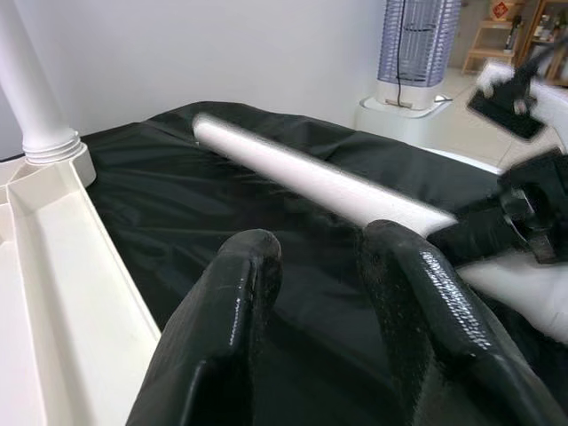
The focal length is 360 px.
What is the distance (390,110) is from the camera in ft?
3.315

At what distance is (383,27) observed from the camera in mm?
957

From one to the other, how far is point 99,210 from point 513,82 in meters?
0.321

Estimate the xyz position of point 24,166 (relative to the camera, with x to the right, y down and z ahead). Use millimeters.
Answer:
(-242, -43, 332)

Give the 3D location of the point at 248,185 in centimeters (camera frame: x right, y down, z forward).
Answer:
(-3.6, -2.7, 34.9)

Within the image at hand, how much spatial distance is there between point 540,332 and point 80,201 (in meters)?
0.350

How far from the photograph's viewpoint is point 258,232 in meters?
0.093

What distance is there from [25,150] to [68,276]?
176 millimetres

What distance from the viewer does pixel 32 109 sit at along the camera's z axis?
1.058ft

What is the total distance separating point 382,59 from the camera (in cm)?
99.9

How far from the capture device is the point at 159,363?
5.9cm

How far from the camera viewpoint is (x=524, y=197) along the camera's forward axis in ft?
0.539

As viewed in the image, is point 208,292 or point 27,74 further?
point 27,74

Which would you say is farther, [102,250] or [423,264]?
[102,250]

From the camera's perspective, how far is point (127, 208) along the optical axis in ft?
1.060

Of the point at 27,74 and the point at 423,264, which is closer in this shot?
the point at 423,264

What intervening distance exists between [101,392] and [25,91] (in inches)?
10.96
